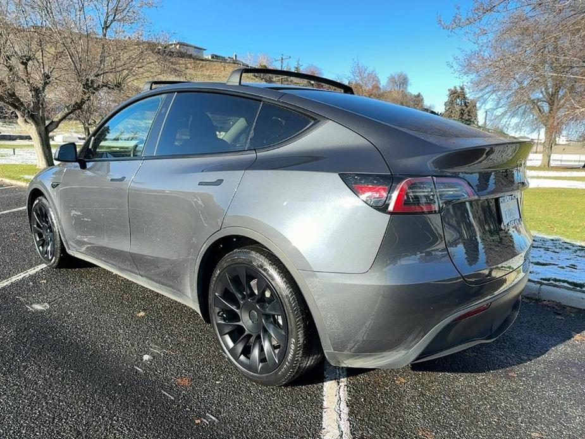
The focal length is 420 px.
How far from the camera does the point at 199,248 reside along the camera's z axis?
2.56 metres

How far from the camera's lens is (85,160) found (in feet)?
11.9

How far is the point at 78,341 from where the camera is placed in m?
2.86

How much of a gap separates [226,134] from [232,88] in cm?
33

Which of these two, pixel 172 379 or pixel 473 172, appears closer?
pixel 473 172

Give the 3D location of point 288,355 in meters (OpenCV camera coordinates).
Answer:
(-0.02, 0.72, 2.22)

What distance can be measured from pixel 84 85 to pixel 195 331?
1318 cm

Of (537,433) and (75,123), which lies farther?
(75,123)

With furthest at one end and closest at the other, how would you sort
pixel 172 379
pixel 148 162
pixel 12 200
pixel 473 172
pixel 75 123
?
1. pixel 75 123
2. pixel 12 200
3. pixel 148 162
4. pixel 172 379
5. pixel 473 172

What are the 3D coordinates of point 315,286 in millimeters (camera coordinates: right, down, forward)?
(113, 324, 2031)

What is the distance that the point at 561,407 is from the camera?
93.0 inches

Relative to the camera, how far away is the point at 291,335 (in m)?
2.18

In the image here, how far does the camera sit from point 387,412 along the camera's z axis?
225 cm

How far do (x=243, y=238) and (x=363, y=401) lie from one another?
3.74 ft

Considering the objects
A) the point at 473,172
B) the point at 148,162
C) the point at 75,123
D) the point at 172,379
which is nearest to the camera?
the point at 473,172

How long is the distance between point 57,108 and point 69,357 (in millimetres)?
14696

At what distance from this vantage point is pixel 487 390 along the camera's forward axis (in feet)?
8.16

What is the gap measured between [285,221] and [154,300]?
1.99 metres

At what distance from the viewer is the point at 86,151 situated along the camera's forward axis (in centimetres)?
380

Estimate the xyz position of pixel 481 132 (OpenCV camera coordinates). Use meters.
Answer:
(1.18, -0.54, 2.61)

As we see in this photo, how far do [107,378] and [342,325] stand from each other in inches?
56.9

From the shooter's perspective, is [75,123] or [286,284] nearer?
[286,284]

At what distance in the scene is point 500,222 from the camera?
2258 millimetres
